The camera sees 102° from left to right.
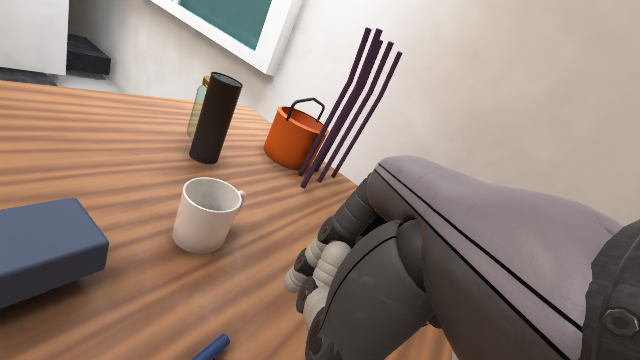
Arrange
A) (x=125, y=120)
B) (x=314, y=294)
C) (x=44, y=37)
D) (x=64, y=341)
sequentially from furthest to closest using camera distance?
(x=44, y=37)
(x=125, y=120)
(x=64, y=341)
(x=314, y=294)

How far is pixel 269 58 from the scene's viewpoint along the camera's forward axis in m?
1.49

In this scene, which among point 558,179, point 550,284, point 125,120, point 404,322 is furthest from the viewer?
point 558,179

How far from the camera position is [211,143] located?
0.63 meters

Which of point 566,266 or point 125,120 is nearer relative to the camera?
point 566,266

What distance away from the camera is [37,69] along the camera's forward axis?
1947 millimetres

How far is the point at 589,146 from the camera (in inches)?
37.69

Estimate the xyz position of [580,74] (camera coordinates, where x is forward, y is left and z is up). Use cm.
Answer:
(93.9, -93.2, 37.8)

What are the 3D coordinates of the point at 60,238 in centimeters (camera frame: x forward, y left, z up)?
(27.9, 27.6, -6.2)

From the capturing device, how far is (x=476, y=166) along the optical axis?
1143 millimetres

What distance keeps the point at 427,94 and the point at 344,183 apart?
2.012 feet

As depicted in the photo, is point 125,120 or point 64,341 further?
point 125,120

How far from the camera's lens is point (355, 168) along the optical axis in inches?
56.09

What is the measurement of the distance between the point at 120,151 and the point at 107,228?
9.02 inches

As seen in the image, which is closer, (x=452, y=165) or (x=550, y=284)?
(x=550, y=284)

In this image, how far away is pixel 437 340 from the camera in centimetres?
51.0

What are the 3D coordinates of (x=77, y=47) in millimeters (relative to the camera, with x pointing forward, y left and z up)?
(2295, 2122, 1160)

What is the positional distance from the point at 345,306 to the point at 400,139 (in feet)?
4.22

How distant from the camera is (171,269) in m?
0.39

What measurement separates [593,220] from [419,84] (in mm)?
1300

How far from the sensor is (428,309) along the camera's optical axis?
0.235 feet

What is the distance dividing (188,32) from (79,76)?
1289 mm

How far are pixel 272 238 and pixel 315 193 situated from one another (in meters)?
0.28
